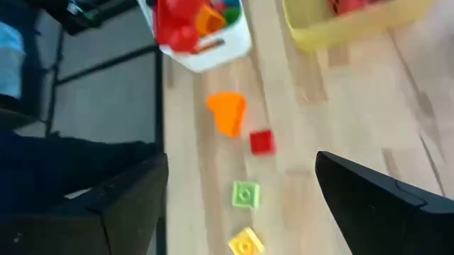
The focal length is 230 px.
Operator: Which is safer from a crop that removes the bottom part of the photo, the small red square brick at (262, 140) or the yellow square brick at (245, 244)?
Robot: the small red square brick
Operator: Scanning the photo bottom row first and moving up, which gets encountered earlier, the yellow square brick at (245, 244) or the orange wedge-shaped block at (228, 102)?
Robot: the yellow square brick
